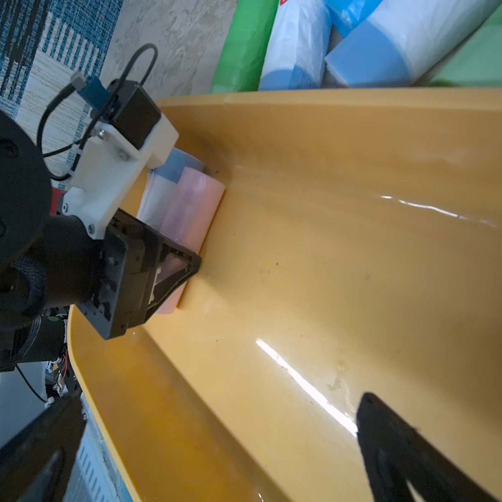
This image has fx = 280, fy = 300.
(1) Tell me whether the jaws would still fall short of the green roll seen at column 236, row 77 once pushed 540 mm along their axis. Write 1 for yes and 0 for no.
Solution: 0
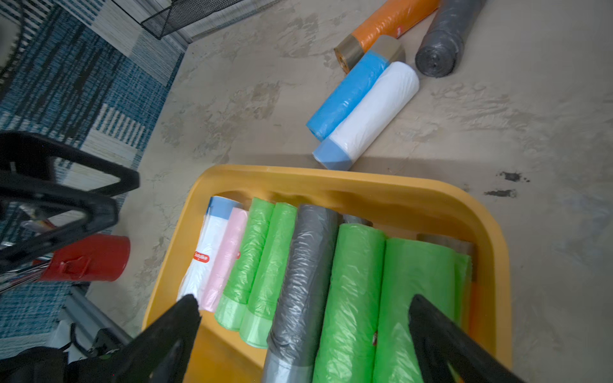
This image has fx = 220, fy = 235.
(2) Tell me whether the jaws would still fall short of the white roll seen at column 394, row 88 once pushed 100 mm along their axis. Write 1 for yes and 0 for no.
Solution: 1
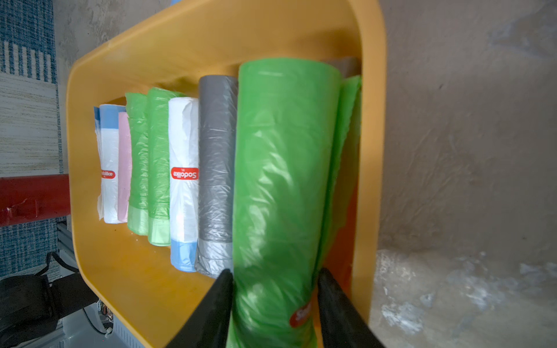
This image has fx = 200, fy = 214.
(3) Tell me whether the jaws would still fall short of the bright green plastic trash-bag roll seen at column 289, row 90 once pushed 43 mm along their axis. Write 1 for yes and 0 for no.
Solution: 0
